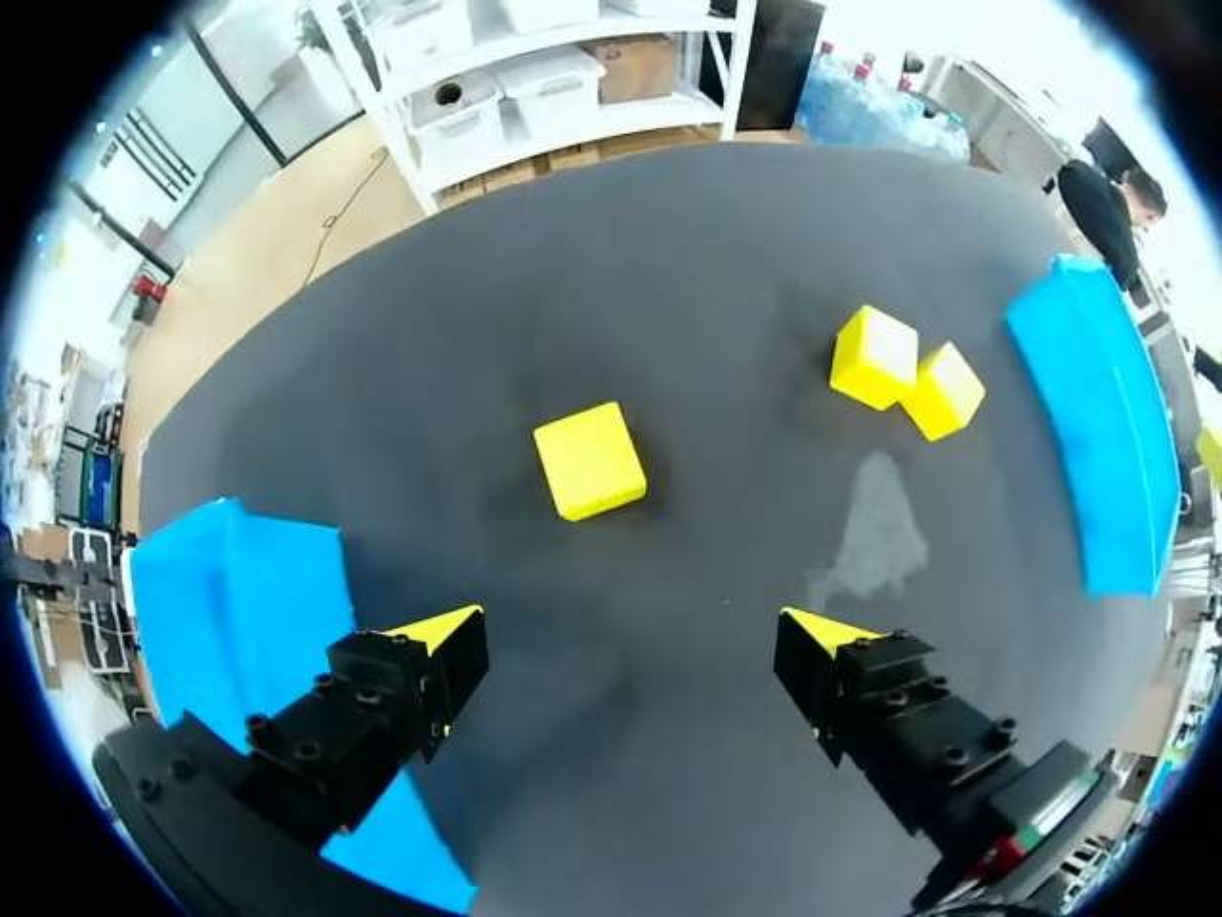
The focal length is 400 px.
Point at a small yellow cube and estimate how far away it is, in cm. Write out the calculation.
Location: (587, 459)
Edges: (546, 479), (634, 446)
Span in the image = √((634 - 546)² + (479 - 446)²) = 94 px
Actual span ≈ 3.0 cm
Distance = focal length × actual span / span in the image = 400 × 3.0 / 94 = 12.8 cm
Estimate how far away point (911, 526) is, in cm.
15.1
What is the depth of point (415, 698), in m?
0.06
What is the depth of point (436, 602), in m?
0.15
